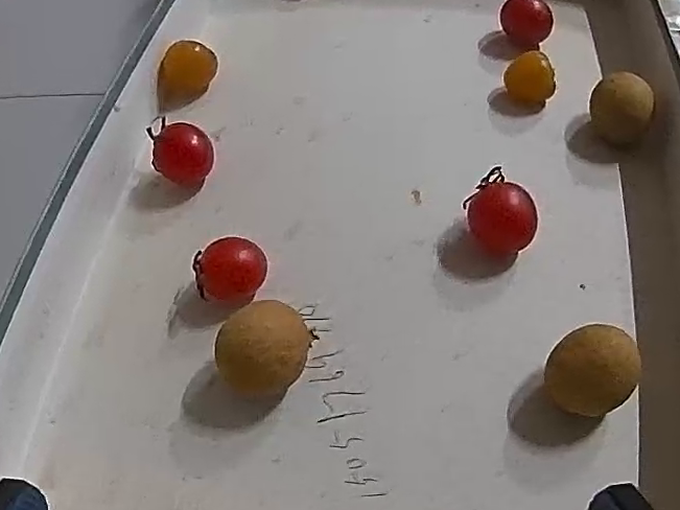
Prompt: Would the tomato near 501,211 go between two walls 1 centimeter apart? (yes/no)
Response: no

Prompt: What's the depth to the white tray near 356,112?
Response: That's 24.3 centimeters.

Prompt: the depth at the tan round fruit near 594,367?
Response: Depth: 15.8 centimeters.

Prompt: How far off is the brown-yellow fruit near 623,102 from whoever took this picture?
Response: Close to 20.7 centimeters.

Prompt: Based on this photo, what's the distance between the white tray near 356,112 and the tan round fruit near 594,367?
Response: approx 13.7 centimeters

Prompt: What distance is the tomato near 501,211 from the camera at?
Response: About 18.9 centimeters.

